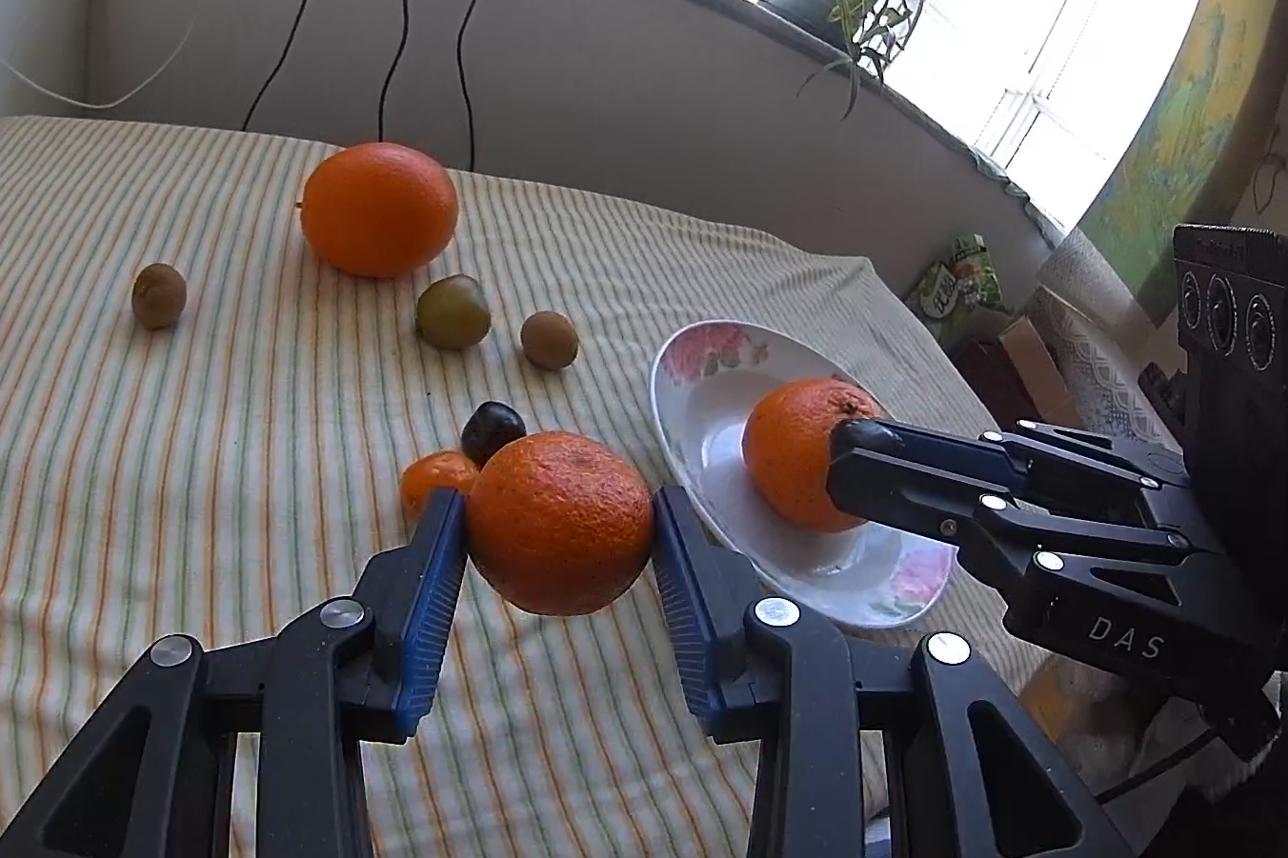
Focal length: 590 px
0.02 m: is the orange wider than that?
Yep

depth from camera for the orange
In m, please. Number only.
0.092

